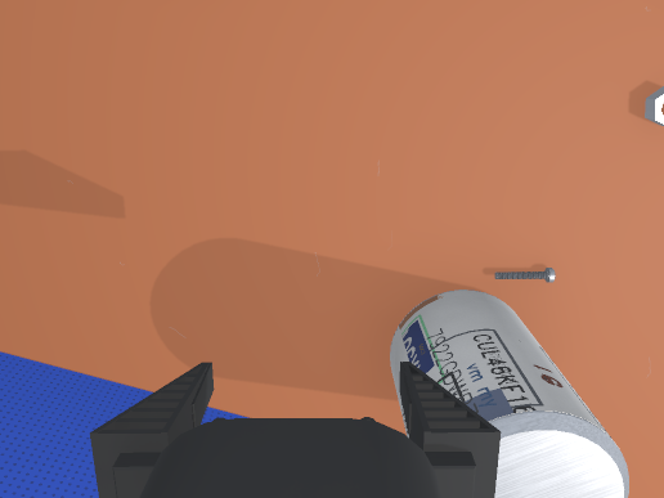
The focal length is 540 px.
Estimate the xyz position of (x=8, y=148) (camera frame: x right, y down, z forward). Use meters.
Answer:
(-0.151, -0.047, 0.256)

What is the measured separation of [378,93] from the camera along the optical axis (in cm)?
25.1

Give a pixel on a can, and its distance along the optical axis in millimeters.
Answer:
(532, 413), 185 millimeters

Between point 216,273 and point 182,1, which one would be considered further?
point 216,273

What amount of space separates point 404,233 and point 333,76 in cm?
8.4

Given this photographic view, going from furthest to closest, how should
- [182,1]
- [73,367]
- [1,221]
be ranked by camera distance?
[73,367]
[1,221]
[182,1]

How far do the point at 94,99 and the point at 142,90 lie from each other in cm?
2.2

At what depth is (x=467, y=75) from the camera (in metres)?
0.249

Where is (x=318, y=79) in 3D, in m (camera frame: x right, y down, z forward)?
(-0.006, -0.078, 0.249)

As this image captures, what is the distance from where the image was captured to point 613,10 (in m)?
0.241

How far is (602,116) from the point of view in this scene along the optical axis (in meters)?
0.257

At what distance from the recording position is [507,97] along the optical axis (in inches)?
9.96

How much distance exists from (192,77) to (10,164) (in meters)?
0.096

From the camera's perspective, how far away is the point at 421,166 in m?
0.263

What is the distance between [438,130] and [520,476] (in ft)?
0.498

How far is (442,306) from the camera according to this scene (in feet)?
0.881

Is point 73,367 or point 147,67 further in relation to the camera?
point 73,367

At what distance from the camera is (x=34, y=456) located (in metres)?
0.585

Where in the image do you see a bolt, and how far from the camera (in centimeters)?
[544, 274], 27.8 centimeters
